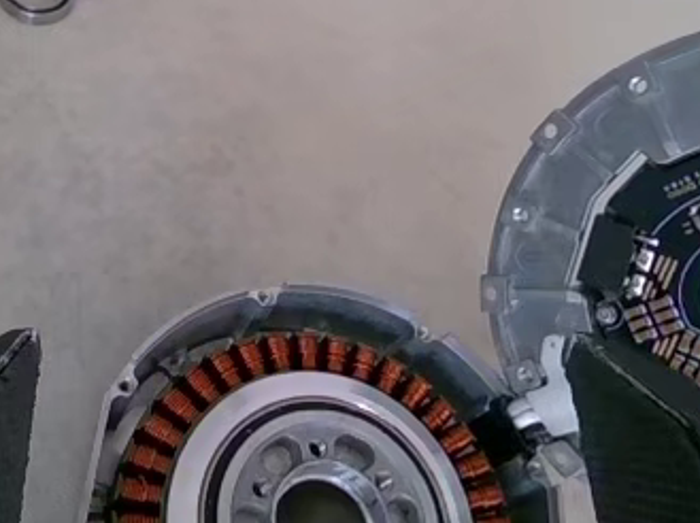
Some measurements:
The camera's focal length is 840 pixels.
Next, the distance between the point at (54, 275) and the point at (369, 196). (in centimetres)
Approximately 8.6 centimetres.
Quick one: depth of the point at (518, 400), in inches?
Approximately 6.3 inches.
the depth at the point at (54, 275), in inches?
Approximately 6.7 inches.
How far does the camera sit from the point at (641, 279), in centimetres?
Approximately 15.0 centimetres.
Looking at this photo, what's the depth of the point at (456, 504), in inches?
Approximately 6.0 inches.
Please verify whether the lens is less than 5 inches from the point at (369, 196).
No.
